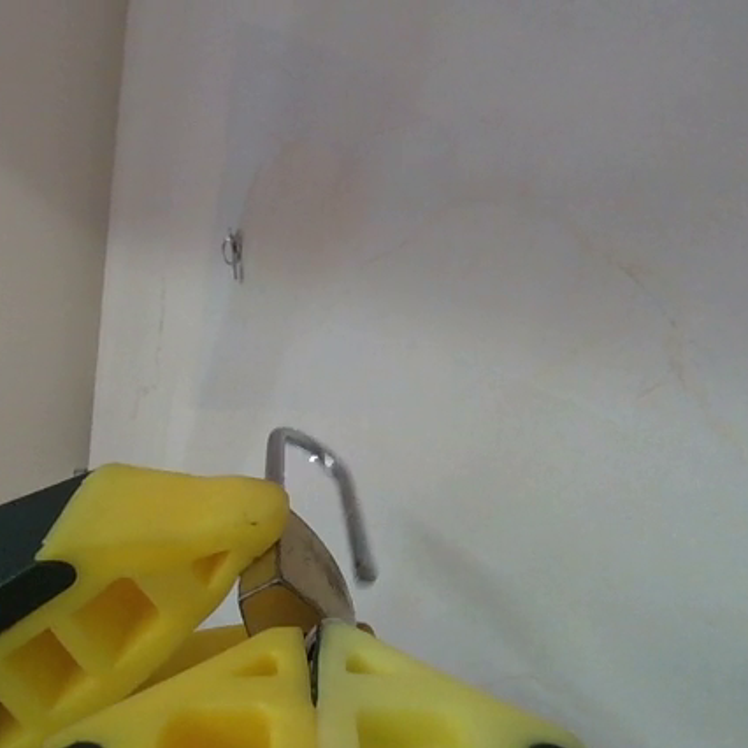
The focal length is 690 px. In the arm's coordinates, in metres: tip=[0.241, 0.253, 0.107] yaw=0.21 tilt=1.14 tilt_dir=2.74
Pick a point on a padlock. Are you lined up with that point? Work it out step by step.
Padlock: pixel (308, 580)
Where the gripper would land if lowered straight down: (725, 607)
Error right in the image ≈ -0.014 m
Error up in the image ≈ 0.009 m
Image right, in the arm's axes = (cos(yaw), sin(yaw)) = (cos(0.21), sin(0.21)) = (0.978, 0.208)
Image up, in the arm's axes = (-sin(yaw), cos(yaw)) = (-0.208, 0.978)
Move = error right × image right + error up × image up = -0.014 × (0.978, 0.208) + 0.009 × (-0.208, 0.978) = (-0.016, 0.006) m
New position = tip + move = (0.241, 0.253) + (-0.016, 0.006) = (0.225, 0.259) m
Distance to move = √((-0.016)² + 0.006²) = 0.017 m
Lined up (within 0.02 m)? 0.017 < 0.02, so yes
